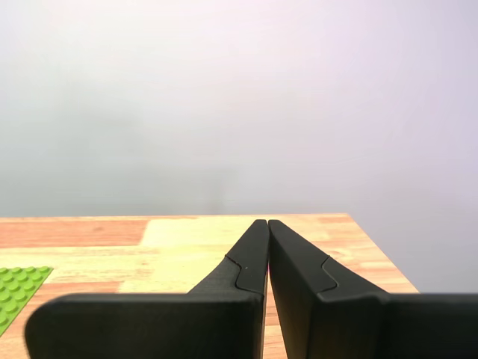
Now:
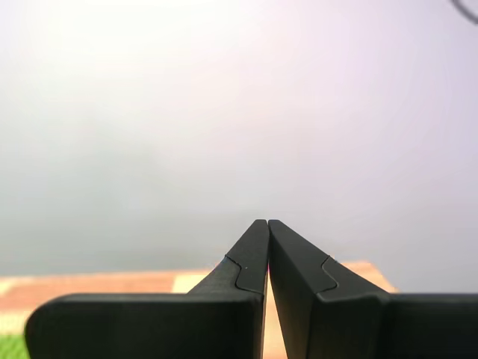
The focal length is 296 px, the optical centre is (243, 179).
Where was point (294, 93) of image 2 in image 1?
[281, 44]
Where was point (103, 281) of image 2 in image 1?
[70, 223]
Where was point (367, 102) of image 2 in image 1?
[355, 59]
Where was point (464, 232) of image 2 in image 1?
[435, 197]
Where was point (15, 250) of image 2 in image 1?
out of view
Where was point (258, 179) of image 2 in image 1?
[238, 134]
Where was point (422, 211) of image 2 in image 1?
[398, 175]
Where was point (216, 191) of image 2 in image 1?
[194, 145]
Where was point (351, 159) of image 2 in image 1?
[334, 119]
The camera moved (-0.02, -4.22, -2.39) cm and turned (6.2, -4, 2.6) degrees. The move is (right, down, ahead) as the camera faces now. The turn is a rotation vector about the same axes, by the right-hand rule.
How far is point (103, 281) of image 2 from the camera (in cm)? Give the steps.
Match in image 1: (70, 223)
Lens distortion: small
With the camera's turn undone = (70, 223) rotated by (-6.2, 4, -2.6) degrees = (96, 261)
Shift in y = 261 − 281 = -20 px
Pixels from centre = 261 − 179 = 82 px
Depth = (focal length × move down − pixels from centre × move ahead) / shift = (296 × (-4.22) − 82 × (-2.39)) / (-20) = (-1249.12 − (-195.98)) / (-20) = -1053.14 / (-20) = 52.7 cm
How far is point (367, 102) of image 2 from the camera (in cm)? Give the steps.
Match in image 1: (355, 59)
Lens distortion: small
With the camera's turn undone = (355, 59) rotated by (-6.2, 4, -2.6) degrees = (370, 87)
Shift in y = 87 − 102 = -15 px
Pixels from centre = 87 − 179 = -92 px
Depth = (focal length × move down − pixels from centre × move ahead) / shift = (296 × (-4.22) − (-92) × (-2.39)) / (-15) = (-1249.12 − 219.88) / (-15) = -1469 / (-15) = 97.9 cm
